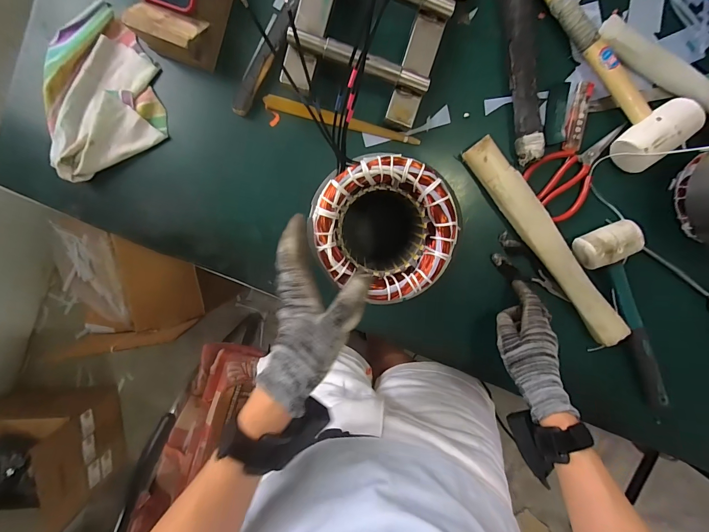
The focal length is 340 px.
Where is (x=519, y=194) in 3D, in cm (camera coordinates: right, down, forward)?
(21.5, -9.3, 44.6)

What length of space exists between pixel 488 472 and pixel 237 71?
23.16 inches

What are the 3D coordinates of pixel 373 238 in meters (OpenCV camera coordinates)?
(0.026, -0.037, 0.469)

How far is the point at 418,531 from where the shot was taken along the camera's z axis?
26.6 cm

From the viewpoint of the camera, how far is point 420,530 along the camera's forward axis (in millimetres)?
267

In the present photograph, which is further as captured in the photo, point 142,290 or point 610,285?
point 142,290

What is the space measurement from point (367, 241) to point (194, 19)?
343 mm

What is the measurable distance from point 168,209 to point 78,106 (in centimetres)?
16.6

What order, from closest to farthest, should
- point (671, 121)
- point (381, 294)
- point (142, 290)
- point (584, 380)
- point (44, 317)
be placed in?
point (381, 294) < point (671, 121) < point (584, 380) < point (142, 290) < point (44, 317)

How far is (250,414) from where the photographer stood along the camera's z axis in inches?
10.47

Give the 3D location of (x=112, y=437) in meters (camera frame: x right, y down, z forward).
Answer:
(-0.865, 0.611, 1.221)

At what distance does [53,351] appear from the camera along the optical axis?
120.7 centimetres

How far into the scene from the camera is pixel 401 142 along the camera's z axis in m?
0.468

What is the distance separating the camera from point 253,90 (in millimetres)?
450

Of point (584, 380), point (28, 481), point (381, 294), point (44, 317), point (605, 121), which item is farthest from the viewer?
point (44, 317)

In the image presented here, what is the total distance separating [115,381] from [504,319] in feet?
4.460

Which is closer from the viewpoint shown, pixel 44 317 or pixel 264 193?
pixel 264 193

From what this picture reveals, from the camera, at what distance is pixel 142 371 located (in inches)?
50.36

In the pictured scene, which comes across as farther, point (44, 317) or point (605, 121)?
point (44, 317)

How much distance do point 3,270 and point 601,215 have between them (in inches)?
61.48

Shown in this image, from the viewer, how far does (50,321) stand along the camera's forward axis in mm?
1217

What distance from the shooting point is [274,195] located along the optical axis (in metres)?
0.499

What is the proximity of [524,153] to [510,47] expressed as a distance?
0.134 metres
